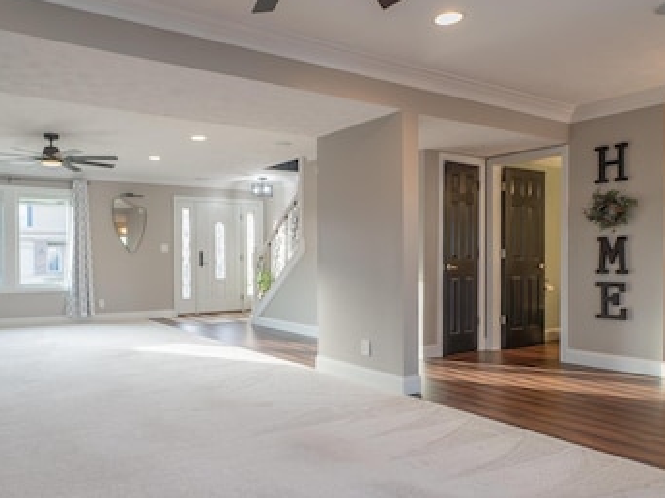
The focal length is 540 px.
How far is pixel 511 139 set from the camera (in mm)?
5627

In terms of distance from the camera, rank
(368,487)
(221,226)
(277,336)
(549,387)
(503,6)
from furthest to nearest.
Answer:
1. (221,226)
2. (277,336)
3. (549,387)
4. (503,6)
5. (368,487)

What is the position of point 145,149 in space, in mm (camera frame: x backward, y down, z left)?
(-6636, -1285, 2421)

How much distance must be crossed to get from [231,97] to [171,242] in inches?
237

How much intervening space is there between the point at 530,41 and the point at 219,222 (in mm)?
7047

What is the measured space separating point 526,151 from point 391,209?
7.97ft

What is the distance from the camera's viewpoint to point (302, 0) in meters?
3.09

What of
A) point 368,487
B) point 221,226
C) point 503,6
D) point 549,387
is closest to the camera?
point 368,487

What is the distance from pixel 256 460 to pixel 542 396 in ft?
8.28

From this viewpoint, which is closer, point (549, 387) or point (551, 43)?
point (551, 43)

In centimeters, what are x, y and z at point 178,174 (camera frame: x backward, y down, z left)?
(-867, -124, 259)

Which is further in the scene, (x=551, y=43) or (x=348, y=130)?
(x=348, y=130)

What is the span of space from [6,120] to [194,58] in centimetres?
301

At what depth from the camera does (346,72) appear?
13.0 ft

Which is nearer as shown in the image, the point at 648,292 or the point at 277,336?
the point at 648,292

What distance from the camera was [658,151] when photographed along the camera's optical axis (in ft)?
17.3

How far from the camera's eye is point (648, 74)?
475cm

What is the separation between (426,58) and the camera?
413cm

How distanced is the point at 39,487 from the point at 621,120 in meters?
5.56

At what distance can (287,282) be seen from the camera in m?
7.66

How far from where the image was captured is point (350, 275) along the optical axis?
15.6 ft

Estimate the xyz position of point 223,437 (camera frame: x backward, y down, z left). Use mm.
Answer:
(-3135, 1132, 667)

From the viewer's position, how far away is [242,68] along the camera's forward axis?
3.41 metres
